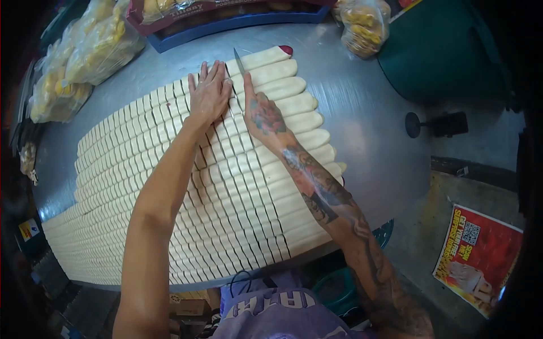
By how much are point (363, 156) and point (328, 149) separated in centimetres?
15.7

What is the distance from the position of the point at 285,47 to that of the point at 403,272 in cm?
142.4

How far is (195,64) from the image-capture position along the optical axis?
0.40m

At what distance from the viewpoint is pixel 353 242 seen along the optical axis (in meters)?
0.26

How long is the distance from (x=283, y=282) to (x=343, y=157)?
0.46 meters

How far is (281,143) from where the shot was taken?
0.33 metres

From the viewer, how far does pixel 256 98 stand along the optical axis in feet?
1.12

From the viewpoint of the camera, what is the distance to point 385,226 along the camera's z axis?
92.2 centimetres

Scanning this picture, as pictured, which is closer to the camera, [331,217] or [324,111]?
[331,217]

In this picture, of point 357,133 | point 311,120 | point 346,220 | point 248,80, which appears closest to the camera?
point 346,220

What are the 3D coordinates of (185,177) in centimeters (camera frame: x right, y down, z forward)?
(-14.9, 1.0, 30.6)

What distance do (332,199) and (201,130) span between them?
0.30 m

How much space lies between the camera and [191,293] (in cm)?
132.5

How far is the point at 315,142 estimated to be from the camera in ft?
1.52

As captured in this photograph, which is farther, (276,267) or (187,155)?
(276,267)

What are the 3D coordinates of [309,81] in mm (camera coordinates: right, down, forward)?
(137, -277, 462)

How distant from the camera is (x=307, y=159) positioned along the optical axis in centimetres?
32.1

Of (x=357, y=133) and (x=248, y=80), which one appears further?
(x=357, y=133)

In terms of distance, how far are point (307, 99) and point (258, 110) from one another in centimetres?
18.7

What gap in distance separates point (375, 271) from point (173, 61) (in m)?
0.69

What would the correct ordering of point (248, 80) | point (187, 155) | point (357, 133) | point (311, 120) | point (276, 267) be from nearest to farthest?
point (187, 155) → point (248, 80) → point (311, 120) → point (357, 133) → point (276, 267)

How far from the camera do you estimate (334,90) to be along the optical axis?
47.0 centimetres

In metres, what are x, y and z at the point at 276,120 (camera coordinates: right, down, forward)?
(0.024, -0.105, 0.339)
